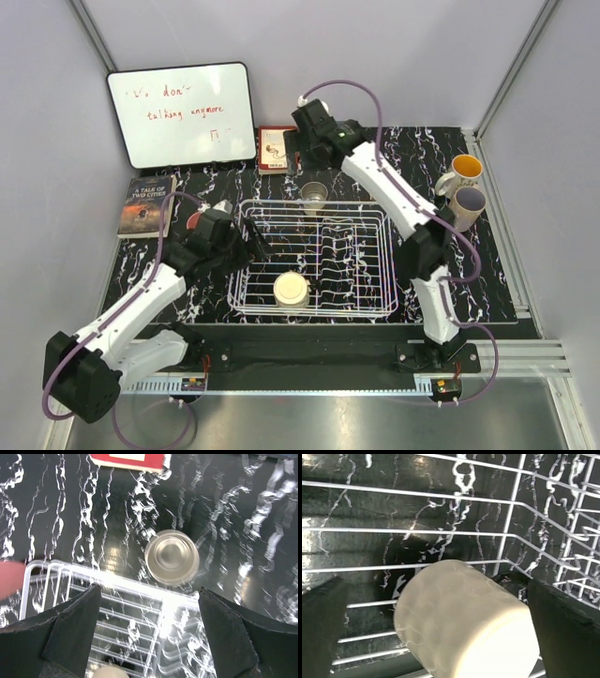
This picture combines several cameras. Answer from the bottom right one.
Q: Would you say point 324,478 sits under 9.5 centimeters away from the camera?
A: No.
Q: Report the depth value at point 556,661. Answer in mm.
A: 116 millimeters.
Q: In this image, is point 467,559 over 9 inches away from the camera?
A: Yes.
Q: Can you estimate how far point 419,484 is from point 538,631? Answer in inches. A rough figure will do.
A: 7 inches.
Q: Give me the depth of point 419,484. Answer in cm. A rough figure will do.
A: 26 centimeters.
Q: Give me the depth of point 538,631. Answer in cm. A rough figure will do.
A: 14 centimeters.
